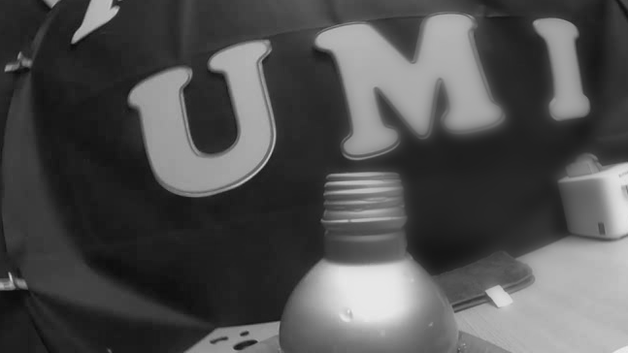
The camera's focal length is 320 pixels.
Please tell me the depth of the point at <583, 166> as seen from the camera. roughly 0.479 metres
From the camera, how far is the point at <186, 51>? roughly 0.630 metres
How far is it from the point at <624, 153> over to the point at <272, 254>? roughly 0.870 metres
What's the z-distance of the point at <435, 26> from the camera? roughly 0.584 metres
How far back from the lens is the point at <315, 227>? roughly 0.567 metres
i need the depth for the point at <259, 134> roughly 0.588 metres
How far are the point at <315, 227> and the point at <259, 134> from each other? roughly 0.227 metres
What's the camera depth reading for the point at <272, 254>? roughly 0.573 metres
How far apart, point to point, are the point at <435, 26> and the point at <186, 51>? roughly 0.568 metres
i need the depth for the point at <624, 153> roughly 0.469 metres
